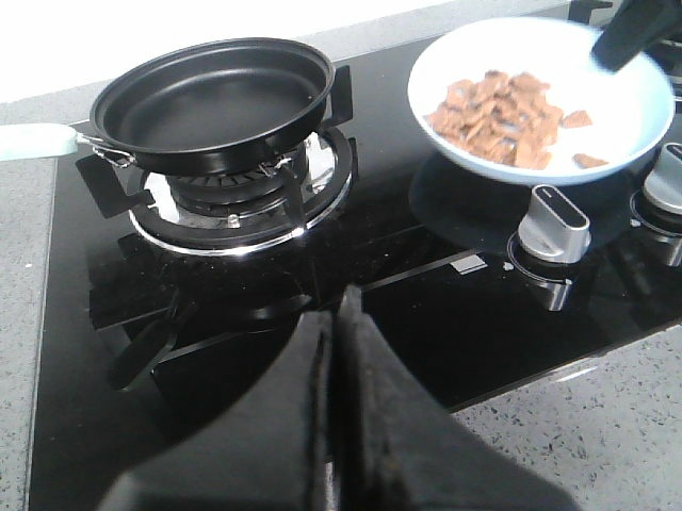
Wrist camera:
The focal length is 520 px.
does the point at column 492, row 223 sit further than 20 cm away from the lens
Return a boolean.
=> True
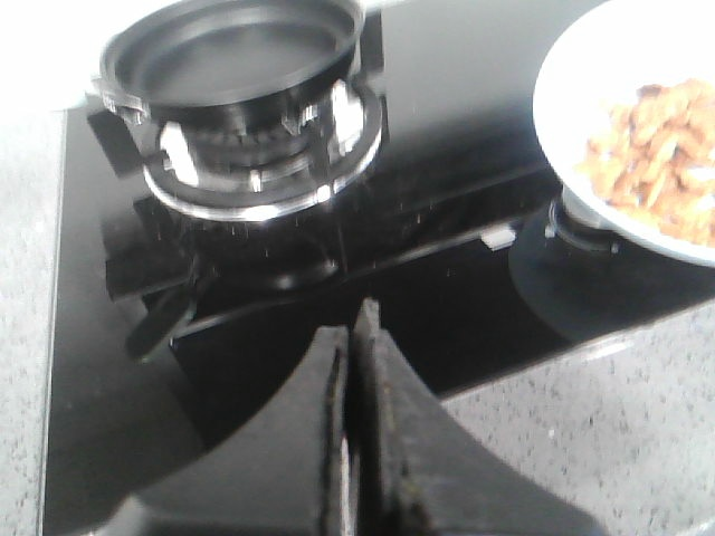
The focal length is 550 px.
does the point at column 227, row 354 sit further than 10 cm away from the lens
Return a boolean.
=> True
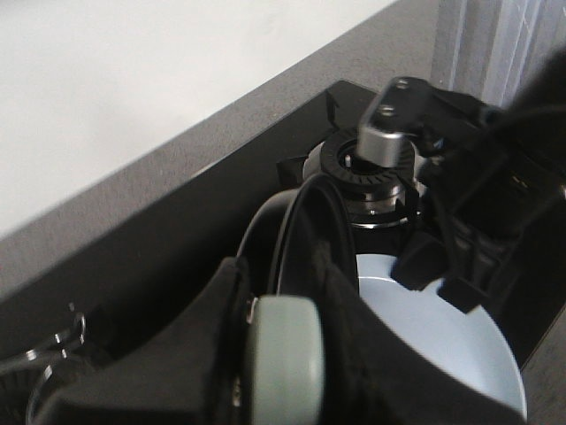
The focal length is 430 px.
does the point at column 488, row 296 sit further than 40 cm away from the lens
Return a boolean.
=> False
